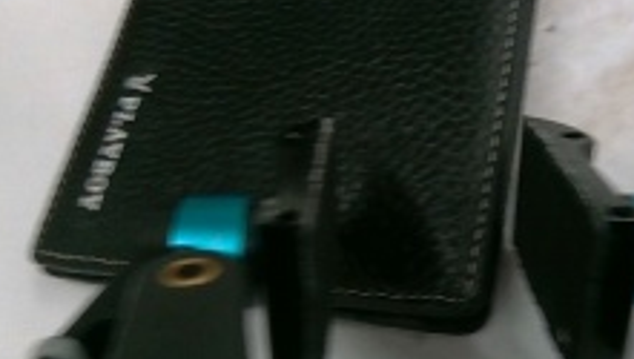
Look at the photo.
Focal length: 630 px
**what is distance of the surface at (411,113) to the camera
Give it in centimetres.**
Roughly 12.1 centimetres

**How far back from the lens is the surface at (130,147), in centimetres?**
Roughly 13.0 centimetres

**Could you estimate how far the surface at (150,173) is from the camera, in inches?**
Roughly 4.9 inches

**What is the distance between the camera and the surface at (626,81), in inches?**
Roughly 4.6 inches

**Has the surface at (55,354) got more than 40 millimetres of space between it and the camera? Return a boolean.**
True

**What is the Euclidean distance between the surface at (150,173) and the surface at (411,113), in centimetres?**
Roughly 5.2 centimetres

